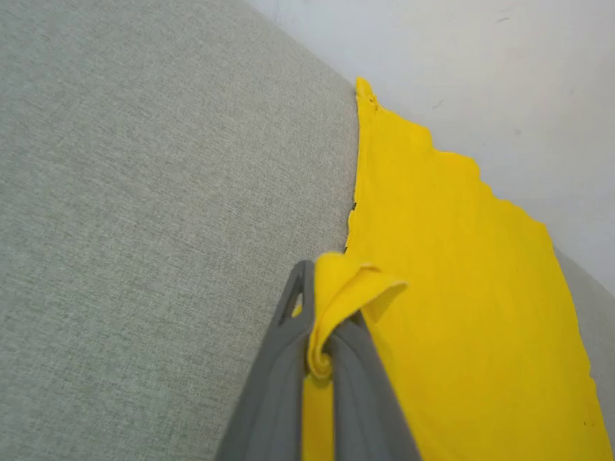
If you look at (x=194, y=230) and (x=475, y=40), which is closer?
(x=194, y=230)

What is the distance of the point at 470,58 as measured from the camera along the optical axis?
44.6cm

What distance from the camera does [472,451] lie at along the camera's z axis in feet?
0.715

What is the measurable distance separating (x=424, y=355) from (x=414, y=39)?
398 mm

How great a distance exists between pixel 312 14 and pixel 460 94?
233 mm

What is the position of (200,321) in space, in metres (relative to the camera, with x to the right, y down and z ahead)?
(-0.050, 0.043, 0.171)

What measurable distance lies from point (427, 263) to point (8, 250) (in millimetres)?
250

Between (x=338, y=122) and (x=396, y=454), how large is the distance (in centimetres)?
28.7

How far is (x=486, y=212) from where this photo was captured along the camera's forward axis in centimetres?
38.6

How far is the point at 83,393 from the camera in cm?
14.2

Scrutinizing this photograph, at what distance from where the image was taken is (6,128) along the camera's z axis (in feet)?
0.539

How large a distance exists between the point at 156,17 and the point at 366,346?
275 millimetres

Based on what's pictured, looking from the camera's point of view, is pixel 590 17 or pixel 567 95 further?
pixel 567 95

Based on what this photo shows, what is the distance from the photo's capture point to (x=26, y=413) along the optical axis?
0.433 feet

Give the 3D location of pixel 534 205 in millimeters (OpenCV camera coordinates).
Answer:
(414, -46, 621)

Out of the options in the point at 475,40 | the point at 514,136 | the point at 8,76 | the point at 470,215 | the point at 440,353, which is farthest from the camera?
the point at 514,136

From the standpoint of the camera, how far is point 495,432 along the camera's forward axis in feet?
0.775

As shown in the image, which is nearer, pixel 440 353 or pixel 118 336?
pixel 118 336

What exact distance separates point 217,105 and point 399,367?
0.202 meters

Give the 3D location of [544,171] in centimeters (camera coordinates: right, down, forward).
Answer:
(39.4, -9.7, 56.0)

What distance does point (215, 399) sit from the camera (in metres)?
0.163

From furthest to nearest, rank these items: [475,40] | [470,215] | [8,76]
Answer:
[475,40], [470,215], [8,76]

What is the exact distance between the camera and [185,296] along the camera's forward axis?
0.172m
